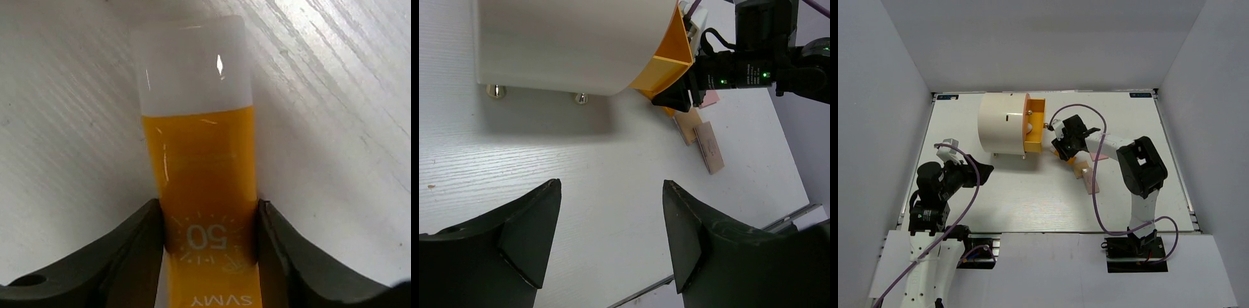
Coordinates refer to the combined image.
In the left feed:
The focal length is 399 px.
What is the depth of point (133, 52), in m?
0.130
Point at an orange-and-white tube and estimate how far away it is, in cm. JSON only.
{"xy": [198, 185], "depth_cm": 13.1}
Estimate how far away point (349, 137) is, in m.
0.141
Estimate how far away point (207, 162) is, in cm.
12.9
